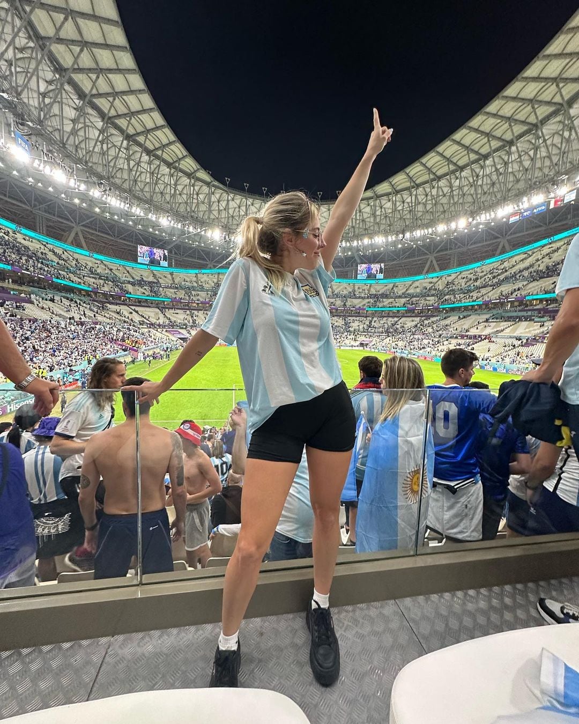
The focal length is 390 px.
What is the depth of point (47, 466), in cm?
154.7
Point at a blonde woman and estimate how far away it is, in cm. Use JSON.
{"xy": [283, 396], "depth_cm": 127.5}
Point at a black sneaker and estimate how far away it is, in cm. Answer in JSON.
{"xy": [323, 645], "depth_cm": 138.4}
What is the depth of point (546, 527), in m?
1.91
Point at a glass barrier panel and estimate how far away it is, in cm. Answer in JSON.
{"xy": [222, 477], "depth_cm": 192.7}
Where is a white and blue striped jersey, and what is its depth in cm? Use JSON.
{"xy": [277, 335], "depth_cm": 129.0}
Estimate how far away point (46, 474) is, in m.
1.55
